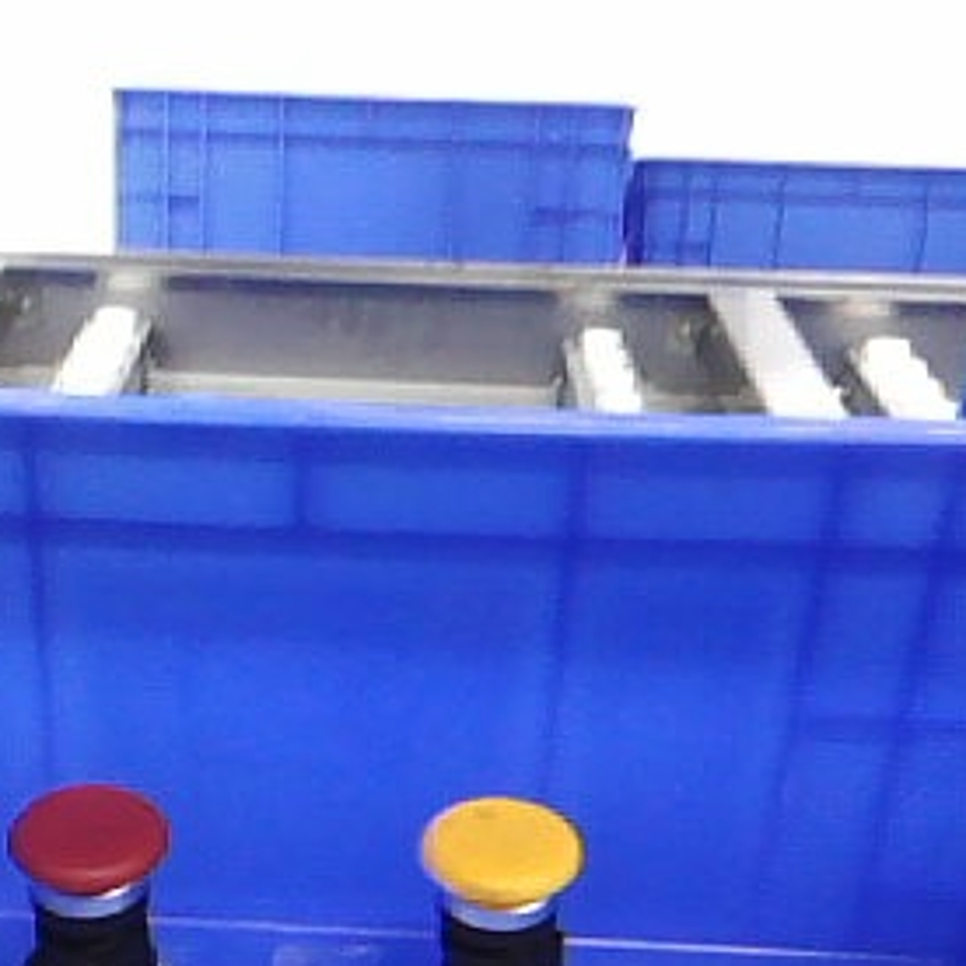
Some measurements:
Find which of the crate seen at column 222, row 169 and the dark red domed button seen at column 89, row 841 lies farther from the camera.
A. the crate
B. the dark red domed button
A
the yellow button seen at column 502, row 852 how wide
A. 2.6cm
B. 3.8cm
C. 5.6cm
B
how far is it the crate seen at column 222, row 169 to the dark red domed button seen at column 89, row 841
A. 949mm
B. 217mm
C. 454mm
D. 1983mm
A
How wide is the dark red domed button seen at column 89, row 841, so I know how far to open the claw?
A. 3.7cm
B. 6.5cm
A
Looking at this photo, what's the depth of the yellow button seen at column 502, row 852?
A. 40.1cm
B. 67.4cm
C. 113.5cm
A
